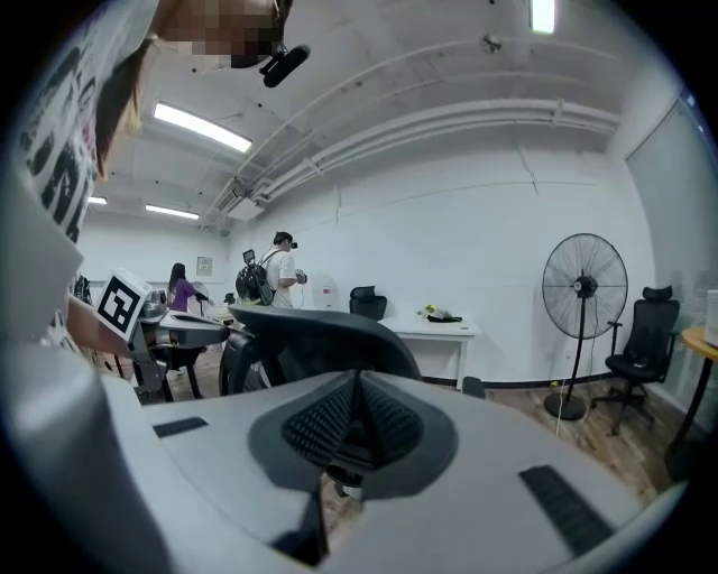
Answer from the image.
Prompt: Locate a white desk with one point.
Response: (x=432, y=331)

